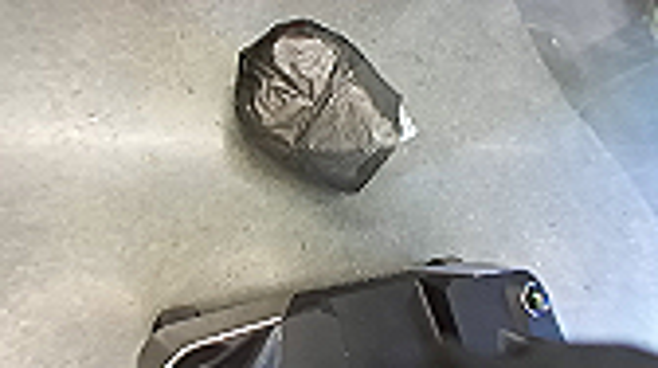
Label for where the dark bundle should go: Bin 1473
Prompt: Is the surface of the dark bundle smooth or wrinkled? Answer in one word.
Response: Wrinkled

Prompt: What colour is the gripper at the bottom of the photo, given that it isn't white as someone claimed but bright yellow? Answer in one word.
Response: Black

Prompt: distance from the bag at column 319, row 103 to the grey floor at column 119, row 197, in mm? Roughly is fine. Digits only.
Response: 421

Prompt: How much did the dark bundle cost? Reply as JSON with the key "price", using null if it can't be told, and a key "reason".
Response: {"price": null, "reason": "The photo doesn't show what it cost."}

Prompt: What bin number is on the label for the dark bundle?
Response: Bin 1473

